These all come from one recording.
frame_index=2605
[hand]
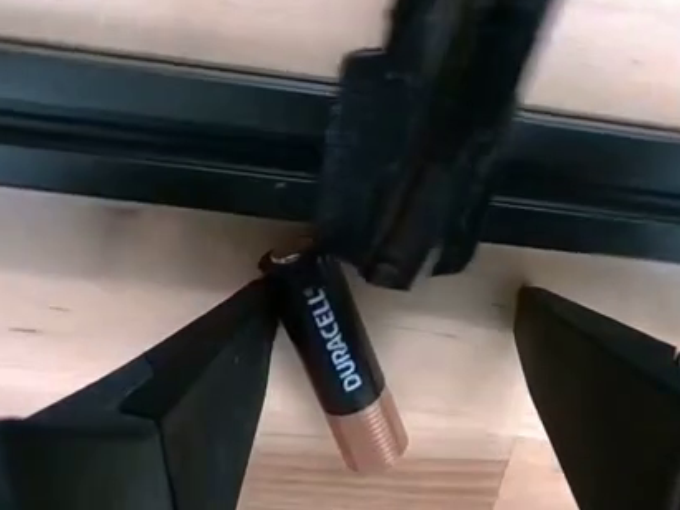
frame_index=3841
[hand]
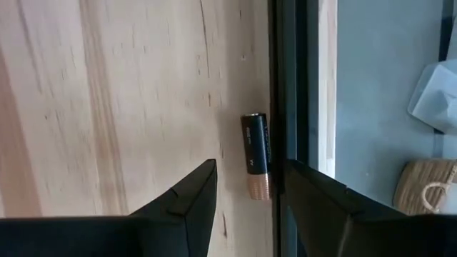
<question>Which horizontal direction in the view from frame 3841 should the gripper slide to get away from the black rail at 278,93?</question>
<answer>left</answer>
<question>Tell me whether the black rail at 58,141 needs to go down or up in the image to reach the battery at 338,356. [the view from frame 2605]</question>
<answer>down</answer>
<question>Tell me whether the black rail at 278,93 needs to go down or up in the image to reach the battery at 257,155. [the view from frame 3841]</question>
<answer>down</answer>
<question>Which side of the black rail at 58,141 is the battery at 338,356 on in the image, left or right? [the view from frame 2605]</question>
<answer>right</answer>
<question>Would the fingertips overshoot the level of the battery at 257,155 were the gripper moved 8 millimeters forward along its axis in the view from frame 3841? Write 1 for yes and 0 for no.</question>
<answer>0</answer>
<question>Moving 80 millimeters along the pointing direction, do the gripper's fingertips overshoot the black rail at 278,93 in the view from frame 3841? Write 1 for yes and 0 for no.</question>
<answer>1</answer>
